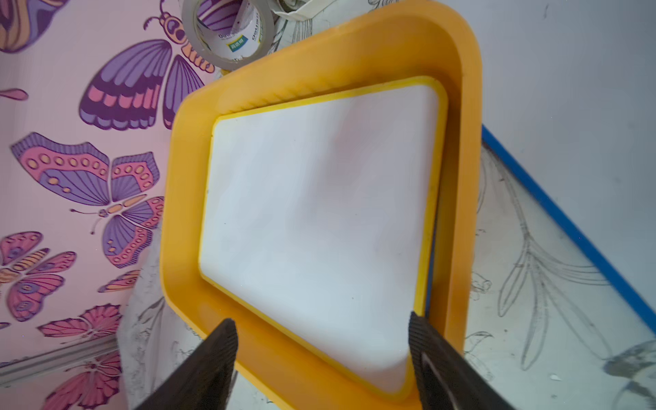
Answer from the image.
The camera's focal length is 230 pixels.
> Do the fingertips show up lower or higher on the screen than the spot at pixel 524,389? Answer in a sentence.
In the frame, the fingertips appear higher than the spot at pixel 524,389.
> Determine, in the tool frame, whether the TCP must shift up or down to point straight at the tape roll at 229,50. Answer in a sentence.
In the tool frame, pointing straight at the tape roll at 229,50 requires the gripper to move up.
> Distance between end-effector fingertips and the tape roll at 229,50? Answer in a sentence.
The tape roll at 229,50 sits 347 mm from the gripper's fingertips.
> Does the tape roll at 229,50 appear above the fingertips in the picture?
Yes.
